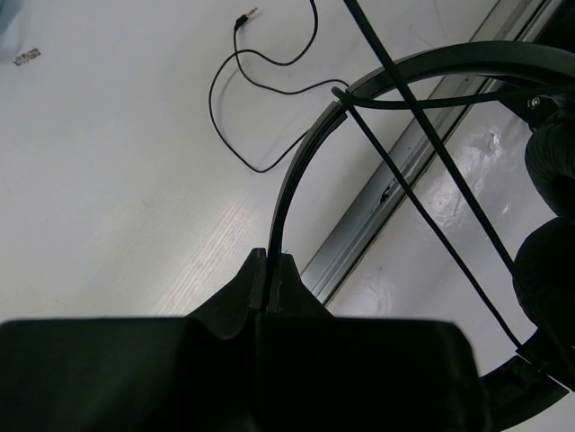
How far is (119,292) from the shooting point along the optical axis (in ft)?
1.270

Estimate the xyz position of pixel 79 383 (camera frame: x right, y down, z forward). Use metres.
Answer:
(-0.018, 0.014, 0.031)

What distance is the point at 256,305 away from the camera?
0.291 ft

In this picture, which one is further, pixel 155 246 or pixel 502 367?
pixel 155 246

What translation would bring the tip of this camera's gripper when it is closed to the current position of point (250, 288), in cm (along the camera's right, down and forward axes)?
(-0.5, 0.3, -4.9)

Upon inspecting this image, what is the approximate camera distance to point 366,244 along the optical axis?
38.5 centimetres

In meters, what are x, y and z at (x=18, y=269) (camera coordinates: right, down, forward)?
(-0.298, 0.056, 0.387)

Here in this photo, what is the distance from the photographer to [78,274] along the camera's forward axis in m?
0.387

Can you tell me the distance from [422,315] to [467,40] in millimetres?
304

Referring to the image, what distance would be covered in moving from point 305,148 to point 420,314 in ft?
1.047

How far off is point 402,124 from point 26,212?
1.393 feet

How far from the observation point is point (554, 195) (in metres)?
0.138

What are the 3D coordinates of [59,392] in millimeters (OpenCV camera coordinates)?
(-20, 15, 30)

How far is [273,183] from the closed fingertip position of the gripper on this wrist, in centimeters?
24.2

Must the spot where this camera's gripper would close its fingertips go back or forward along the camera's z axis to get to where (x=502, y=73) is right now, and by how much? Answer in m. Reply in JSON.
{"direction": "back", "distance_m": 0.047}

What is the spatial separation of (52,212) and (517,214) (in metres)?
0.507

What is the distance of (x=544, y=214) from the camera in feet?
1.234

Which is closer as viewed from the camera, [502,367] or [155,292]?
[502,367]

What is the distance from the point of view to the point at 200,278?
1.269 feet

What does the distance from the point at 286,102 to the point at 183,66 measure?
0.119 meters

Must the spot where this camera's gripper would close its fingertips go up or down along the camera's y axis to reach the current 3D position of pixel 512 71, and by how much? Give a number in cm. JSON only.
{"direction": "up", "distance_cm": 6.0}

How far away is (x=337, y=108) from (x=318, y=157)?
0.273 meters

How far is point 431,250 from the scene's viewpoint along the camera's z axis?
1.238 feet

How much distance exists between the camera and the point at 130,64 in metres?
0.383
